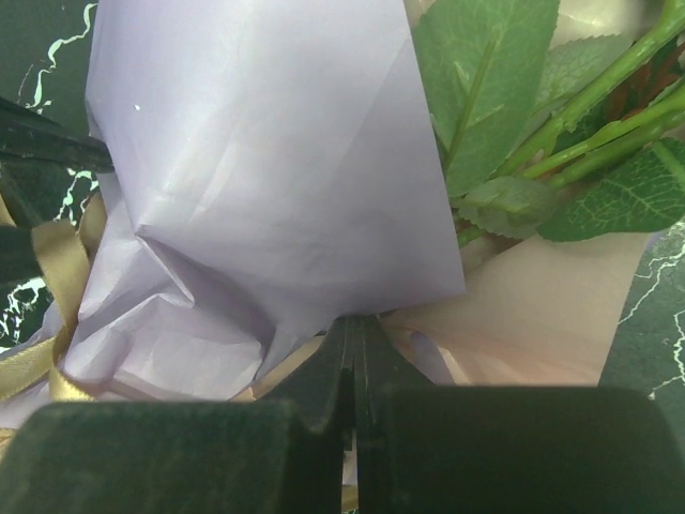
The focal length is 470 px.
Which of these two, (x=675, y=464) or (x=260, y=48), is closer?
(x=675, y=464)

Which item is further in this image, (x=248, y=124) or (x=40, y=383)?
(x=40, y=383)

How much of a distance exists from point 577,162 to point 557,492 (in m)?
0.096

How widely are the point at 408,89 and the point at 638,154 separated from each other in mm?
52

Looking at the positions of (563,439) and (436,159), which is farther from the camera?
(436,159)

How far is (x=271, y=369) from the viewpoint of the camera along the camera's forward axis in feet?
0.433

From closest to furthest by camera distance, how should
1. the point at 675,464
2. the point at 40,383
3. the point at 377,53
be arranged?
the point at 675,464
the point at 377,53
the point at 40,383

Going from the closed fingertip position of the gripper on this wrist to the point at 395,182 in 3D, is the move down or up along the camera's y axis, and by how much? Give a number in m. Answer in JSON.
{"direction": "up", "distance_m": 0.036}

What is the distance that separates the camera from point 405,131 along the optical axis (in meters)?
0.088

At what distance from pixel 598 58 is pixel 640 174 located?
0.090ft

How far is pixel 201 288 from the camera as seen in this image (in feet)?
0.350

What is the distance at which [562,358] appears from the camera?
5.21 inches

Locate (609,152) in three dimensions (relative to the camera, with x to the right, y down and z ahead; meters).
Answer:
(0.061, -0.024, 0.102)

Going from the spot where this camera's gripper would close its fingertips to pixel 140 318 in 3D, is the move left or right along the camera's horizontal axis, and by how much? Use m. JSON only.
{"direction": "left", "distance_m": 0.052}

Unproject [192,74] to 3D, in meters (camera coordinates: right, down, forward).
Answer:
(-0.027, -0.033, 0.086)

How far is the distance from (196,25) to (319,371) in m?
0.068

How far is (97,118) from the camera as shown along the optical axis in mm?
112

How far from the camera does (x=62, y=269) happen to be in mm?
119

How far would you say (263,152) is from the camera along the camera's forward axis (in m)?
0.089

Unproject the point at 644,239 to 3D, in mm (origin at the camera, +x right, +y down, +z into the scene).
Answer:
(78, -5, 116)

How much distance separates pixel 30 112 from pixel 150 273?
53 millimetres

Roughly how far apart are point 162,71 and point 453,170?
0.062 meters

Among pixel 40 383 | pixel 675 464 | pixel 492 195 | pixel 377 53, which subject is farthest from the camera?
pixel 40 383

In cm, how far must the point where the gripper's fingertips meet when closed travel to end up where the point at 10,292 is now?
18.4

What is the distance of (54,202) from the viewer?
20.3 centimetres

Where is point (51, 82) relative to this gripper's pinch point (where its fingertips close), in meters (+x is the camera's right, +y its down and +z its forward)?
(-0.119, -0.089, 0.038)

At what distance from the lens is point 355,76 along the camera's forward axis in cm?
8.3
